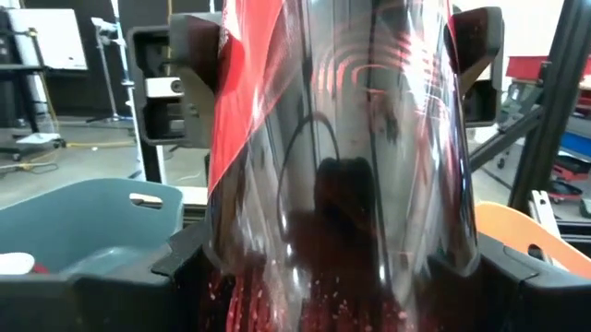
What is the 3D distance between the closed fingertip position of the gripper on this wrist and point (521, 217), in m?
0.404

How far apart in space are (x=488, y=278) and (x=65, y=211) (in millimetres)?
539

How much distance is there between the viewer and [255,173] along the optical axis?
6.9cm

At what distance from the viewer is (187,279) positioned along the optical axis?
2.50 inches

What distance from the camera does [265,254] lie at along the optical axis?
65mm

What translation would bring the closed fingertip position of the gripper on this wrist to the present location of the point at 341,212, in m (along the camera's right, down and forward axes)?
(-0.001, -0.010, -0.045)

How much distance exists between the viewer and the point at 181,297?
0.061 m

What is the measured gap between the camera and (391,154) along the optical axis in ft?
0.220

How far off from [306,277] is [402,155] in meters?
0.034

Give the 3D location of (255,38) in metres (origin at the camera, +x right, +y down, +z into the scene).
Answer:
(-0.011, -0.033, 0.075)

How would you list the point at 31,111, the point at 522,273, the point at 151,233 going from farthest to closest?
the point at 31,111, the point at 151,233, the point at 522,273

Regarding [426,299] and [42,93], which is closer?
[426,299]

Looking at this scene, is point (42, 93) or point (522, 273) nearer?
point (522, 273)

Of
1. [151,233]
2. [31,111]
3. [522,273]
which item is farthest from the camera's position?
[31,111]

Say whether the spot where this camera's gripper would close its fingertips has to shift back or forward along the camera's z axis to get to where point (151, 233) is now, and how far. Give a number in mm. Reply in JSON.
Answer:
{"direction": "forward", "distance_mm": 358}

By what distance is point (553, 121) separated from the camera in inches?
16.02

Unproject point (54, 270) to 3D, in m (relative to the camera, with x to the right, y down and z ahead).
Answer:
(-0.351, 0.147, 0.426)

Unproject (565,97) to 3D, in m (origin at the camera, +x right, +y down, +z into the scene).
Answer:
(0.353, -0.095, 0.391)

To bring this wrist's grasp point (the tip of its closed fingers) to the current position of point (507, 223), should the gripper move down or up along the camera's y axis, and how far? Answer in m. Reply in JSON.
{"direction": "down", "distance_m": 0.056}

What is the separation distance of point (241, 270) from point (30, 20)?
4655mm

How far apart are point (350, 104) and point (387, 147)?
0.013m

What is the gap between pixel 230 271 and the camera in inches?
2.63

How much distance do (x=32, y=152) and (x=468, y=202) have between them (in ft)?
15.824

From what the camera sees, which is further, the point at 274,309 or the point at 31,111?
the point at 31,111

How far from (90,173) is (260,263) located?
3663 mm

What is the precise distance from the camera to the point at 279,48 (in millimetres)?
72

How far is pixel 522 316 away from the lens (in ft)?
0.186
